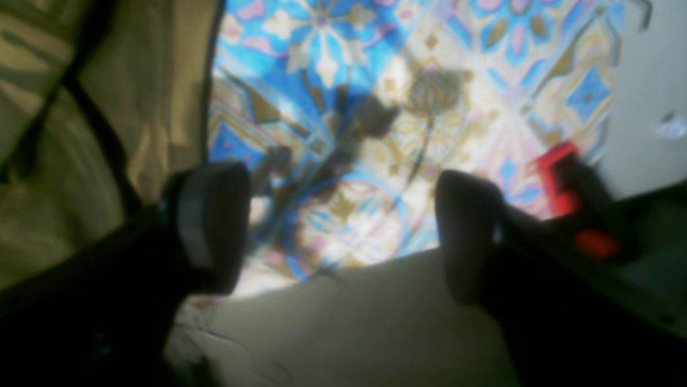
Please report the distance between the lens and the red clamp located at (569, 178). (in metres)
Close to 0.233 m.

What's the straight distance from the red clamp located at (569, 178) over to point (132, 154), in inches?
Somewhere around 11.0 in.

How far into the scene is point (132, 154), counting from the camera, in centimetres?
Approximately 16.2 cm.

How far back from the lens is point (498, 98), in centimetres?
20.9 cm, roughly.

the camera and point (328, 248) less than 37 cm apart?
Yep.

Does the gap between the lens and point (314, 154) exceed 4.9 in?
Yep.

